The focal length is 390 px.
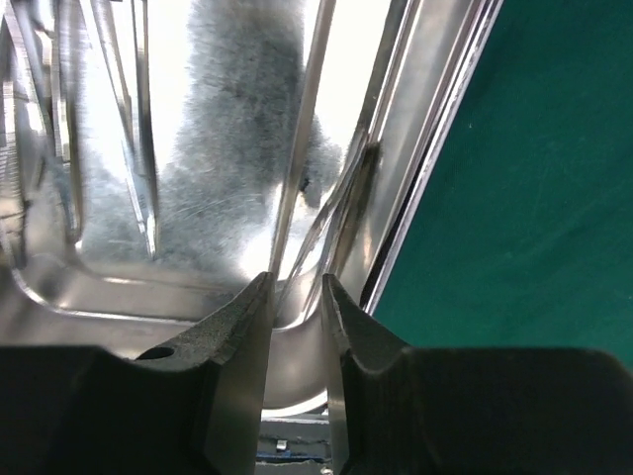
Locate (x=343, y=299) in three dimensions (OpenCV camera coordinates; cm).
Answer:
(0.9, 1.9, 11.6)

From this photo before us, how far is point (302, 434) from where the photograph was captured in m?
0.279

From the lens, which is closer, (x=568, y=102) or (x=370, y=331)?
(x=370, y=331)

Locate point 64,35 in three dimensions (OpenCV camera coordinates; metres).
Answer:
(-0.079, -0.063, 0.121)

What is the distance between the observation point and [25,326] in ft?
0.566

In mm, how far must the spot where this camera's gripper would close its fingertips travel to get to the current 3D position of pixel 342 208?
41

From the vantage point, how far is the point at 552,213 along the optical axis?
180mm

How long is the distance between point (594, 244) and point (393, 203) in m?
0.138

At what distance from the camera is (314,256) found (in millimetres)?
182

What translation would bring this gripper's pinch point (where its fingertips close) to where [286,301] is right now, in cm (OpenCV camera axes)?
(-0.8, 1.4, 4.8)

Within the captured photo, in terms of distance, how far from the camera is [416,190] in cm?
11.5

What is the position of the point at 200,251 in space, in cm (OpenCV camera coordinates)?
(-5.1, 0.8, 17.4)

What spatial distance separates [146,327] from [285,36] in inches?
5.94

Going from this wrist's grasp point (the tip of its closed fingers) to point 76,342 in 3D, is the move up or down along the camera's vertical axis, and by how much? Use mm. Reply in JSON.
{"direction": "down", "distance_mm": 32}

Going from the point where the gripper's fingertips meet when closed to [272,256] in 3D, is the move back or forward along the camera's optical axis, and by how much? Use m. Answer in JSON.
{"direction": "forward", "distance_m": 0.031}

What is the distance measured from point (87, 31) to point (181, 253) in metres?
0.091

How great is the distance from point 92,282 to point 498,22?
0.651 ft

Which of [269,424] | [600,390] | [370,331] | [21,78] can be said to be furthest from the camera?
[269,424]

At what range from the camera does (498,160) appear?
6.34 inches

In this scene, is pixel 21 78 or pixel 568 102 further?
pixel 568 102

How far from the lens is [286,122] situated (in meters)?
0.144

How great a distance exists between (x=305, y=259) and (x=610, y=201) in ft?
0.480

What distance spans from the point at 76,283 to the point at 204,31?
129mm

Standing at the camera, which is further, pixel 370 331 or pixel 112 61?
pixel 112 61

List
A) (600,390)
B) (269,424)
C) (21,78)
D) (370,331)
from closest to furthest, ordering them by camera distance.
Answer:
(600,390) → (370,331) → (21,78) → (269,424)

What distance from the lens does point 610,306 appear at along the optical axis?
0.223 meters

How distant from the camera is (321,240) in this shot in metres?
0.177
